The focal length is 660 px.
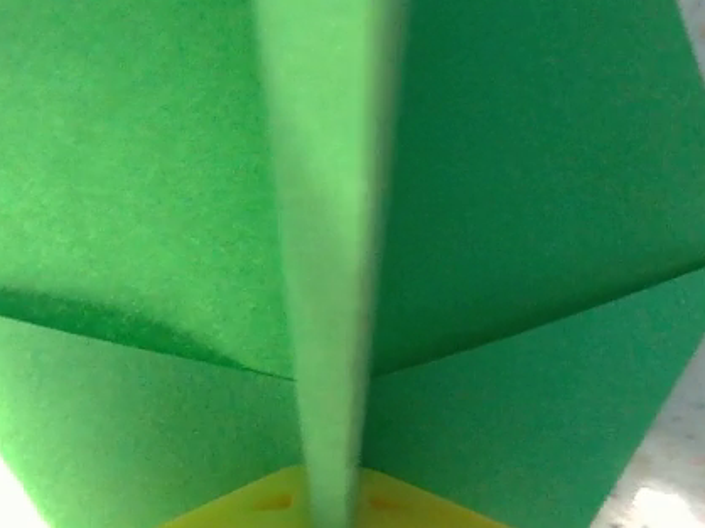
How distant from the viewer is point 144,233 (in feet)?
0.237

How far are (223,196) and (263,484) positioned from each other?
36 millimetres

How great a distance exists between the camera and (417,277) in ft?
0.246

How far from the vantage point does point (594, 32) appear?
71 mm

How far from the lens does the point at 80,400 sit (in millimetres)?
77

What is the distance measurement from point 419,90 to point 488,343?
2.9cm

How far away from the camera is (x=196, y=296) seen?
0.241 feet

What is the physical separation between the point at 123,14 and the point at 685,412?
0.082m

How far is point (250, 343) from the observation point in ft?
0.244

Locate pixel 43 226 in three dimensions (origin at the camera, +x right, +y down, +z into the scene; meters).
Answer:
(-0.035, -0.004, 0.072)

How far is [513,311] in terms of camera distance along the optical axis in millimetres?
76

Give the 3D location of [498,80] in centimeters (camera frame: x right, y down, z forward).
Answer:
(1.6, -2.0, 7.1)

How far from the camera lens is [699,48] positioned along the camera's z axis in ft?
0.245

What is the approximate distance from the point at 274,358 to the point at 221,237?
1.5 cm
